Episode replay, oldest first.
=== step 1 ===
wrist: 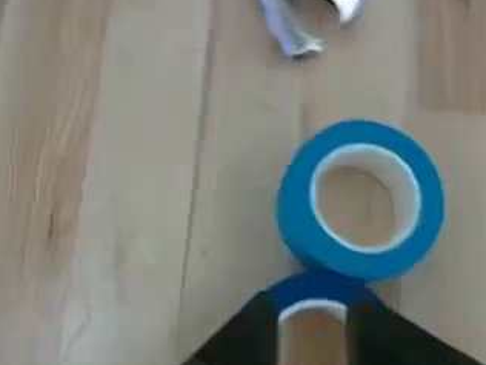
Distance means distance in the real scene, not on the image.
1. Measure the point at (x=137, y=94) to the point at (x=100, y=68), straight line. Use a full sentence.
distance from the point at (x=137, y=94) to the point at (x=100, y=68) is roughly 0.8 inches
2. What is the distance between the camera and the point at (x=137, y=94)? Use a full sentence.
Judging by eye, the point at (x=137, y=94) is 8.6 inches from the camera.
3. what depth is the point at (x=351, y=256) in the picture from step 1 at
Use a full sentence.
The z-distance from the camera to the point at (x=351, y=256) in the picture from step 1 is 7.1 inches.
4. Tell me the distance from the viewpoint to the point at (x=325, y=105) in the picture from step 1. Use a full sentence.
Relative to the camera, the point at (x=325, y=105) in the picture from step 1 sits at a depth of 8.7 inches.
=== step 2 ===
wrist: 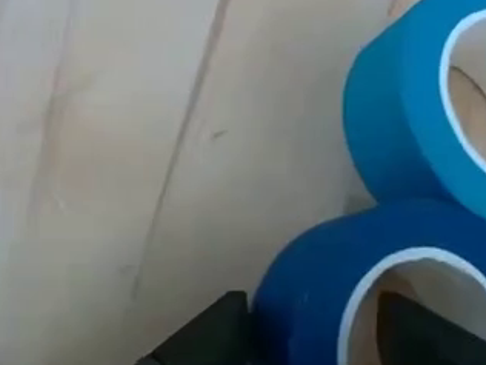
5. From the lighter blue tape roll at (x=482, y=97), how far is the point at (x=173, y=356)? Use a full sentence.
The distance of the lighter blue tape roll at (x=482, y=97) from the point at (x=173, y=356) is about 4.4 inches.
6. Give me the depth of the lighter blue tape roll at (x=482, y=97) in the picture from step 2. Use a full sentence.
The distance between the lens and the lighter blue tape roll at (x=482, y=97) in the picture from step 2 is 5.4 inches.
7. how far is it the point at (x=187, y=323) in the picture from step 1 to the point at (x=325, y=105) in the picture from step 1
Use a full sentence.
As the crow flies, the point at (x=187, y=323) in the picture from step 1 to the point at (x=325, y=105) in the picture from step 1 is 4.3 inches.
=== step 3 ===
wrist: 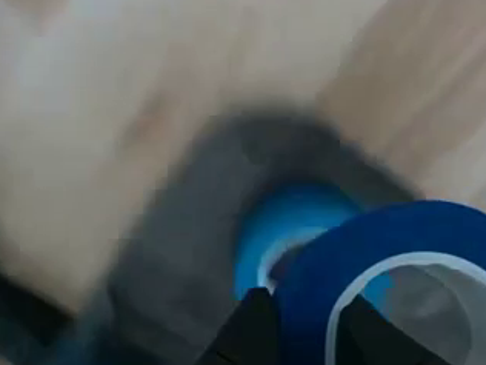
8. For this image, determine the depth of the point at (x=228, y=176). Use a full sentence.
Along the camera's viewing axis, the point at (x=228, y=176) is 8.2 inches out.
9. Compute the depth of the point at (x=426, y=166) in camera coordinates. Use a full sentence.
The camera is separated from the point at (x=426, y=166) by 8.3 inches.
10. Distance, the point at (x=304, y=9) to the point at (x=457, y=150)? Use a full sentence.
From the point at (x=304, y=9) to the point at (x=457, y=150) it is 3.4 inches.
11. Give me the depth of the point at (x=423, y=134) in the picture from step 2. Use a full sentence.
The point at (x=423, y=134) in the picture from step 2 sits 3.9 inches from the camera.
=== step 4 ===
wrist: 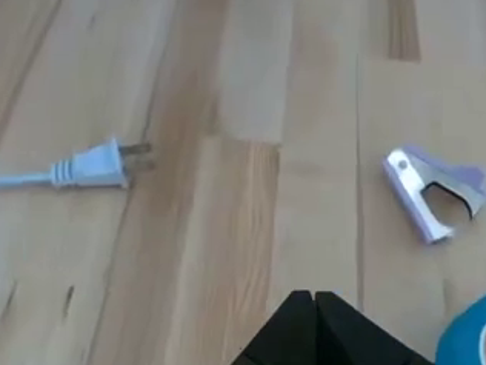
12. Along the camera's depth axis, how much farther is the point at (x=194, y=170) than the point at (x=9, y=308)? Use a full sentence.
The extra depth of the point at (x=194, y=170) over the point at (x=9, y=308) is 1.8 inches.
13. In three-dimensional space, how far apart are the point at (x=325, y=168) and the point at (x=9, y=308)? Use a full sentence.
The distance separating the point at (x=325, y=168) and the point at (x=9, y=308) is roughly 6.9 inches.
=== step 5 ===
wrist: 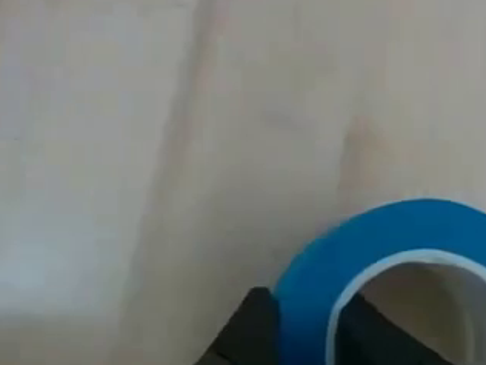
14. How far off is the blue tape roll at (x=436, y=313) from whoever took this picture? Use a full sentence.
The blue tape roll at (x=436, y=313) sits 4.6 inches from the camera.
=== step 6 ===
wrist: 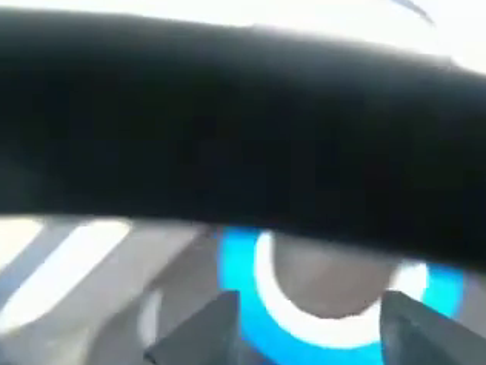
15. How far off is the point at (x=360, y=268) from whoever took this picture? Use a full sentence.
In camera coordinates, the point at (x=360, y=268) has a depth of 6.1 inches.
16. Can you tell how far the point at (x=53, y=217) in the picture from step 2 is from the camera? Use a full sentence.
The camera depth at the point at (x=53, y=217) in the picture from step 2 is 3.8 inches.
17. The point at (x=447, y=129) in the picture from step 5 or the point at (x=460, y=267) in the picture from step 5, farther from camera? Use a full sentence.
Comparing the point at (x=460, y=267) in the picture from step 5 and the point at (x=447, y=129) in the picture from step 5, the more distant object is the point at (x=447, y=129) in the picture from step 5.
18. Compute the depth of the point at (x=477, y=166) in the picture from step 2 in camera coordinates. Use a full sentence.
The camera sees the point at (x=477, y=166) in the picture from step 2 at a depth of 4.0 inches.
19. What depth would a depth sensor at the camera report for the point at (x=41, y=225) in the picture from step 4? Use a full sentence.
From the lens, the point at (x=41, y=225) in the picture from step 4 is about 10.0 inches away.
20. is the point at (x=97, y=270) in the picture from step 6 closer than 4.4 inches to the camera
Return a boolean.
false
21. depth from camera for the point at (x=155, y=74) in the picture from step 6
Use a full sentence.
The range from the camera to the point at (x=155, y=74) in the picture from step 6 is 4.1 inches.
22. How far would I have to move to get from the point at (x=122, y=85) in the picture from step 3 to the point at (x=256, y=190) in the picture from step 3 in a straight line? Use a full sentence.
The direct distance between the point at (x=122, y=85) in the picture from step 3 and the point at (x=256, y=190) in the picture from step 3 works out to 2.6 inches.
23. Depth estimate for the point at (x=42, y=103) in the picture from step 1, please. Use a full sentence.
The point at (x=42, y=103) in the picture from step 1 lies at roughly 8.4 inches from the camera.
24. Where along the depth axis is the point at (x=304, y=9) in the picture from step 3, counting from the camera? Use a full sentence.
The distance from the camera to the point at (x=304, y=9) in the picture from step 3 comes out to 7.4 inches.
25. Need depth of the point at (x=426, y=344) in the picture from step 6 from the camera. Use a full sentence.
Measured from the camera, the point at (x=426, y=344) in the picture from step 6 is 3.1 inches away.
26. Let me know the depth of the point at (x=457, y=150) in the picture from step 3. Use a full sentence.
The point at (x=457, y=150) in the picture from step 3 appears at a camera distance of 8.2 inches.
